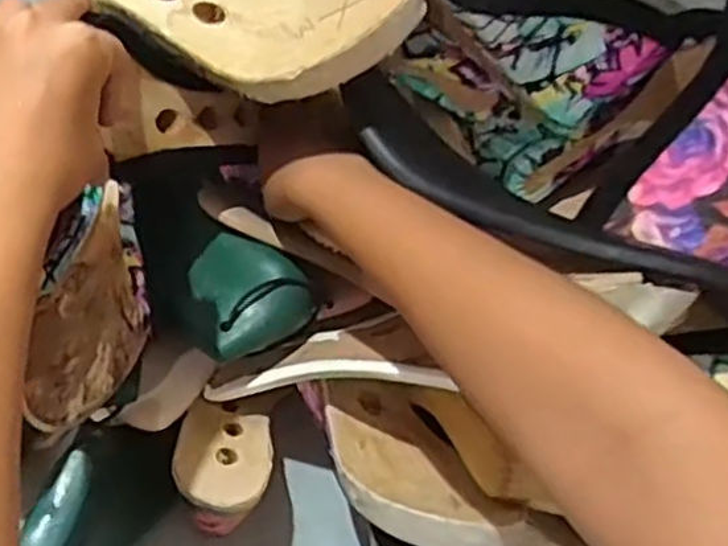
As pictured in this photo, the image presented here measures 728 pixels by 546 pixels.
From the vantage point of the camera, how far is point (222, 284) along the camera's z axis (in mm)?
515

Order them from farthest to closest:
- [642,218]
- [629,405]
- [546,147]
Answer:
[546,147]
[642,218]
[629,405]

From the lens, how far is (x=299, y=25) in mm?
443

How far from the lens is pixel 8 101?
0.292 meters

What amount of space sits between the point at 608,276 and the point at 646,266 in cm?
2.0

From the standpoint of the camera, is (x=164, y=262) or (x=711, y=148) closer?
(x=711, y=148)

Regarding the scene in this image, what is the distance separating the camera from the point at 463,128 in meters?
0.551

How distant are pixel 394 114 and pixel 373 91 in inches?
0.76

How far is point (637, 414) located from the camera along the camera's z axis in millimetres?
311

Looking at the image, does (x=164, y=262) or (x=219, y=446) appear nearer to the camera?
(x=219, y=446)

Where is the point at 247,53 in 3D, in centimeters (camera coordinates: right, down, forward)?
(-6.5, -12.0, 43.9)

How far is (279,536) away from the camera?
1.867 feet

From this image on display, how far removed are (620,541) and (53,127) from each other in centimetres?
25.1

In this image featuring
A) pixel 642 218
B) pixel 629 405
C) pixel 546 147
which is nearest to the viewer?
pixel 629 405

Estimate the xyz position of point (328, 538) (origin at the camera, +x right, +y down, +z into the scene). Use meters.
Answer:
(-0.029, 0.185, 0.579)

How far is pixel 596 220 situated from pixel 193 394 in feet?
0.899

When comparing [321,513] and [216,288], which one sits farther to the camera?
[321,513]

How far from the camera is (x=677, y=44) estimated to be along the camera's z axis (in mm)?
547

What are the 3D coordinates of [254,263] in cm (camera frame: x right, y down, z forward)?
(-7.3, -0.6, 52.4)

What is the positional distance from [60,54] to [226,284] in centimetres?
23.3

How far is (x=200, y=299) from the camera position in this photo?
1.707 ft

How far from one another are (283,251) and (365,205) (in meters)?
0.123

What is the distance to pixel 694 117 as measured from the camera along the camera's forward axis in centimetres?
50.9
